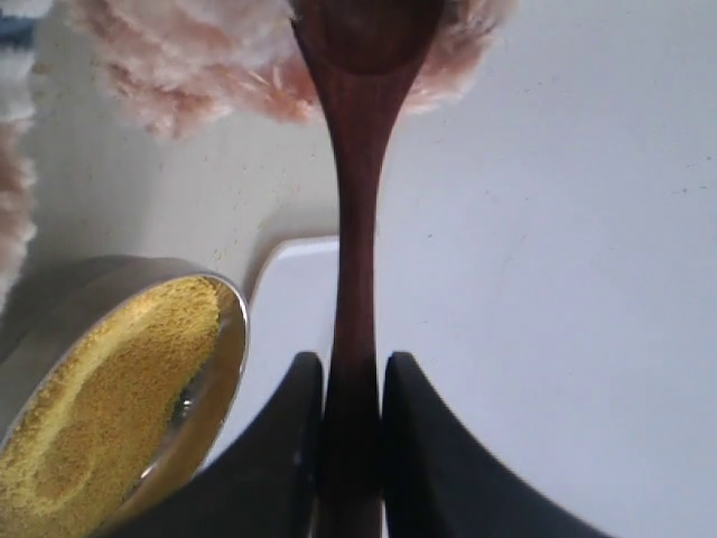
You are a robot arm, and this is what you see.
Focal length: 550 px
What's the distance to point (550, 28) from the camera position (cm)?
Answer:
47 cm.
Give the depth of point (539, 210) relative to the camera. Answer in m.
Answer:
0.52 m.
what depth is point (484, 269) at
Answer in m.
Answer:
0.56 m.
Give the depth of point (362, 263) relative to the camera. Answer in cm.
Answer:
11 cm.
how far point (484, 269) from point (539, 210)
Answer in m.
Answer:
0.08 m.
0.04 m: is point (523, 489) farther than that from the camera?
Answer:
Yes.
